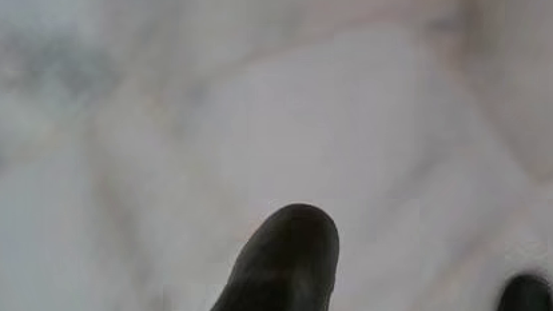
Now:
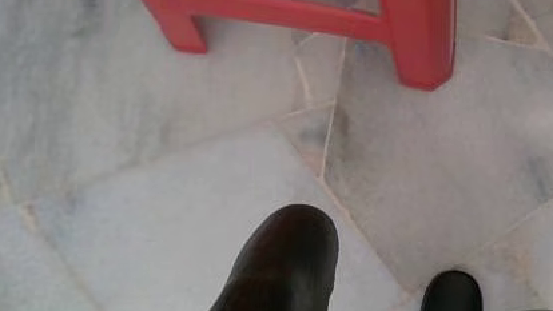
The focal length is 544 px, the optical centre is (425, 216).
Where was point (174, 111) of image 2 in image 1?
out of view
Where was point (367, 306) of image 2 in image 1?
[501, 196]
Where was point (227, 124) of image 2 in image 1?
[354, 13]
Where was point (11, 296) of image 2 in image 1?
[135, 191]
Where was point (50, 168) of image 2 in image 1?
[170, 59]
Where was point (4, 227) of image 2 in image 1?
[125, 120]
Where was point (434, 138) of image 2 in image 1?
out of view
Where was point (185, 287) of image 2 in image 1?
[315, 180]
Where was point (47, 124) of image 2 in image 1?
[165, 13]
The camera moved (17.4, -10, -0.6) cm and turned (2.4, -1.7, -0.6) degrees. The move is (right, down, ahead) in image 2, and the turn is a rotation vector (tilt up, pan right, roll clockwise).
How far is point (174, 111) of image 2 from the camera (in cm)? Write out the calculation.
Same point in image 1: out of view, so can't triangulate
Depth by eye ~ 64.5 cm
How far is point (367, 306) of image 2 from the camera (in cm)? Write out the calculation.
Same point in image 1: (501, 196)
Lens distortion: small
Corrected for the turn = (501, 196) rotated by (-2.4, 1.7, 0.6) degrees = (518, 220)
Parallax in x = 518 - 367 = 151 px
Pixels from centre = 518 - 425 = 93 px
Depth = (focal length * move right - pixels from centre * move ahead) / parallax = (544 * 17.4 - 93 * (-0.6)) / 151 = (9465.6 - (-55.8)) / 151 = 9521.4 / 151 = 63.1 cm
